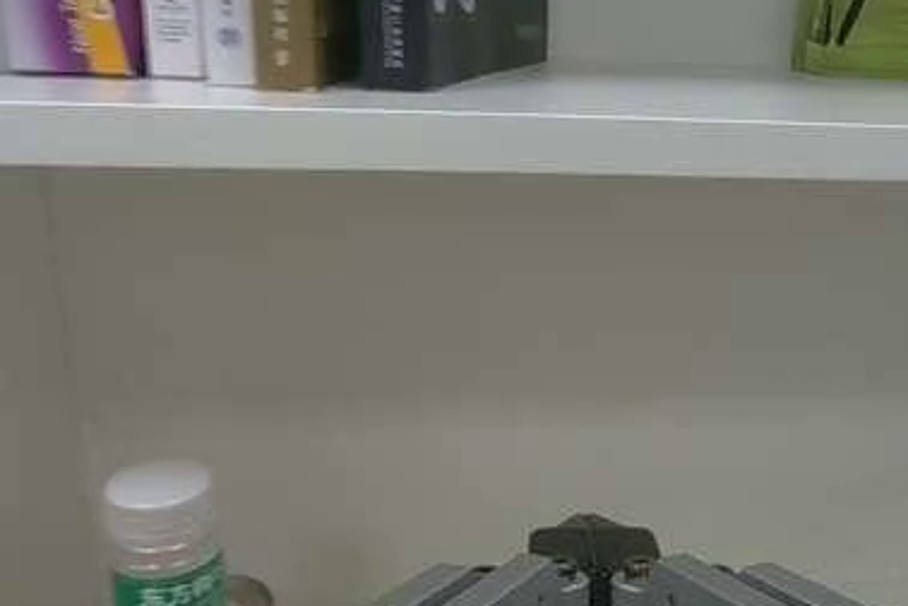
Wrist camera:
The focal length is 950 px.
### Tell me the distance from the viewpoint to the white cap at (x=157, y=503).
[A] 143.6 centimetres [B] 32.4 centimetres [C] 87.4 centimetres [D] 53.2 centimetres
[B] 32.4 centimetres

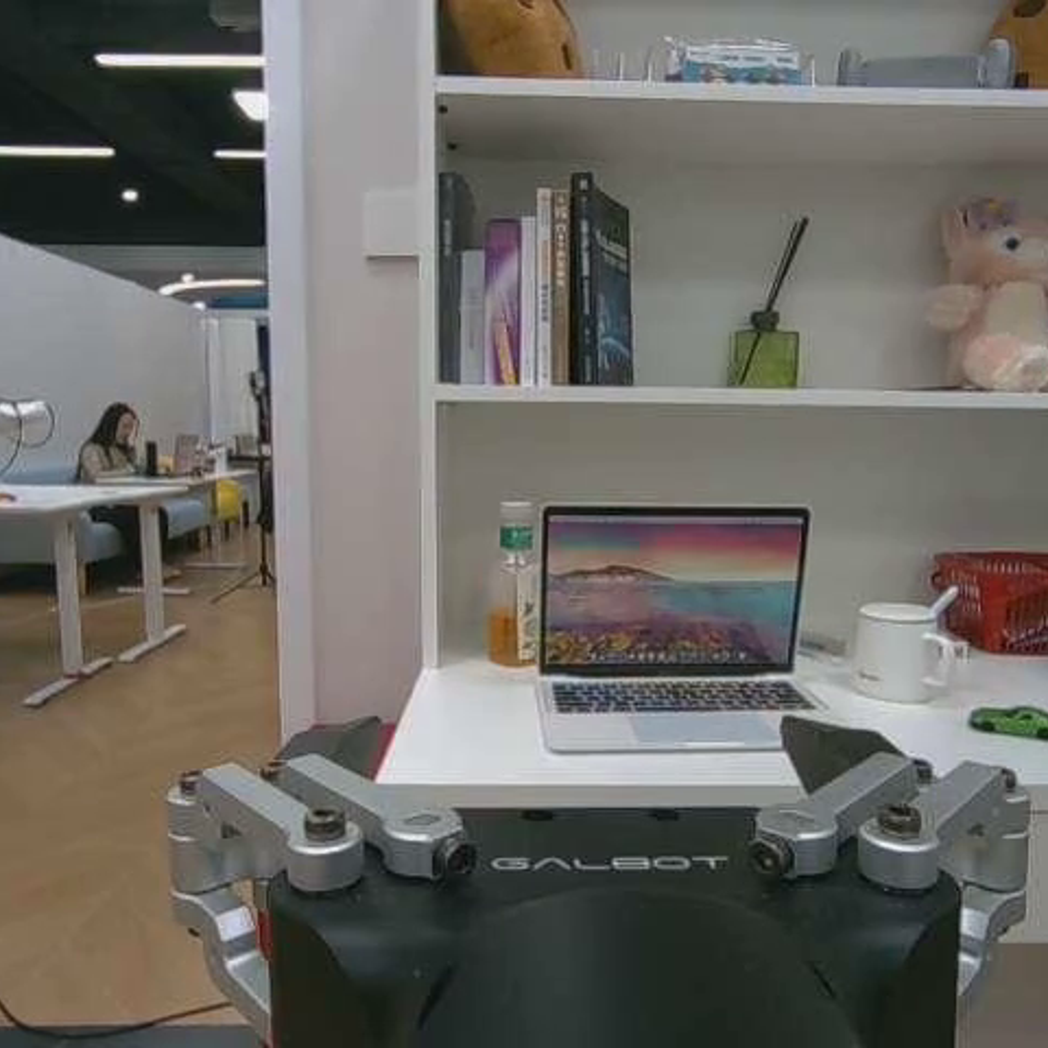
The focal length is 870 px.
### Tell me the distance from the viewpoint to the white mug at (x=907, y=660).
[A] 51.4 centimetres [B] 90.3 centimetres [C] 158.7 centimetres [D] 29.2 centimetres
[B] 90.3 centimetres

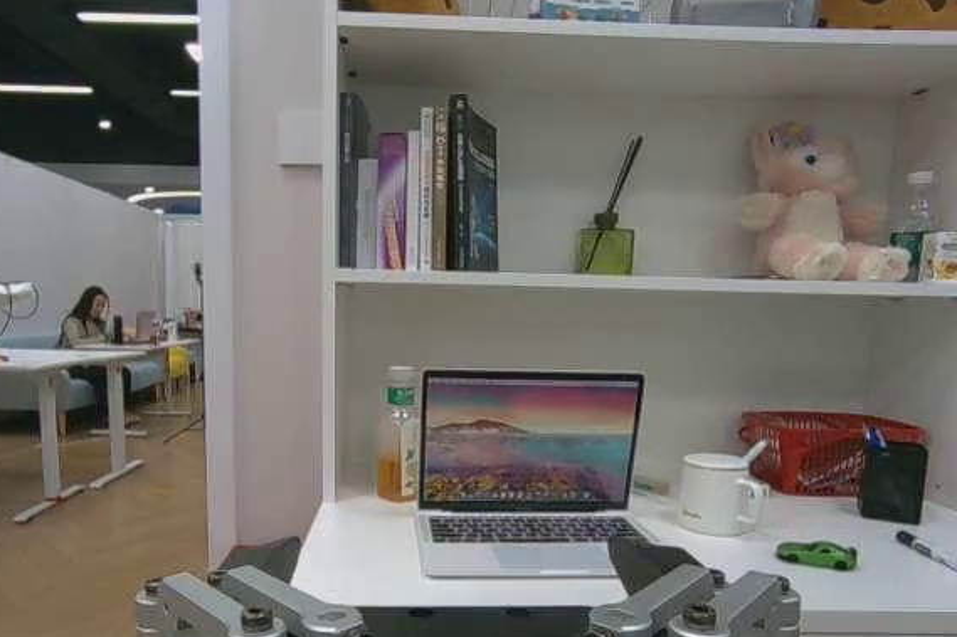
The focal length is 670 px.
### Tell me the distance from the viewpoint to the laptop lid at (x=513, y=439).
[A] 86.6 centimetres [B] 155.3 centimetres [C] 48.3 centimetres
[A] 86.6 centimetres

